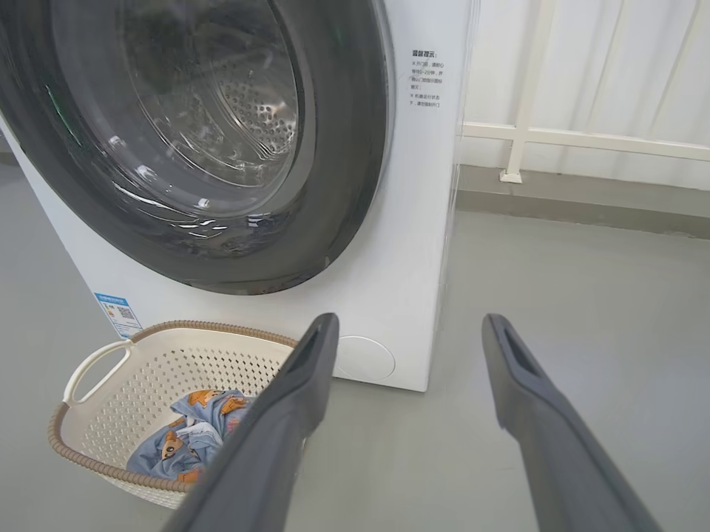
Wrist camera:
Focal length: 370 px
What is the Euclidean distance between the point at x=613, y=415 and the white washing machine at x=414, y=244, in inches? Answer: About 17.0 in apart.
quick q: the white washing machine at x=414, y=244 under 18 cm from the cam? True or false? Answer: false
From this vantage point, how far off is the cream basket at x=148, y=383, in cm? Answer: Roughly 55.8 cm.
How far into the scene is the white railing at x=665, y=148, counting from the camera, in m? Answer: Looks like 0.923 m.
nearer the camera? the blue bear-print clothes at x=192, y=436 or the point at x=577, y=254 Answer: The blue bear-print clothes at x=192, y=436 is closest.
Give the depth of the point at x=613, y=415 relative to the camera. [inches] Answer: The point at x=613, y=415 sits about 20.2 in away.
